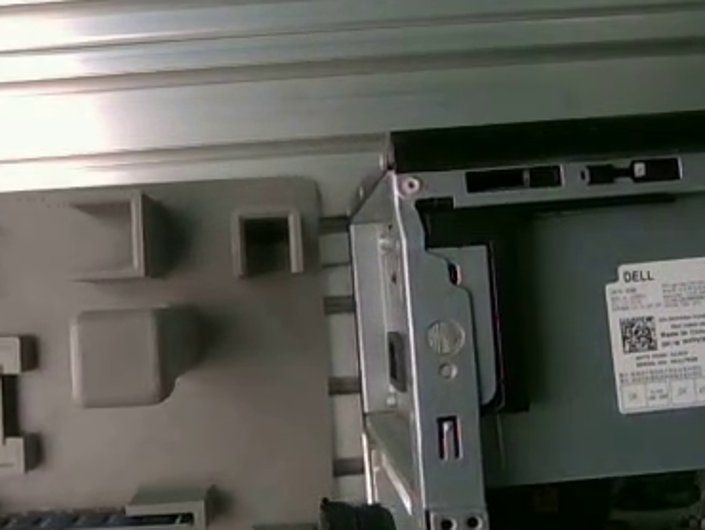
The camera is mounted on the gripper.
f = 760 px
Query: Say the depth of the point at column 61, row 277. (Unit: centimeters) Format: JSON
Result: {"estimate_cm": 35.9}
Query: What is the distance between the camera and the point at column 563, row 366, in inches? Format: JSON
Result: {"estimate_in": 8.7}
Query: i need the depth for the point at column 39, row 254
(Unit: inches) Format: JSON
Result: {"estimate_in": 14.1}
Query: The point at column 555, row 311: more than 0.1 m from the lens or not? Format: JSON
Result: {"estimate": true}
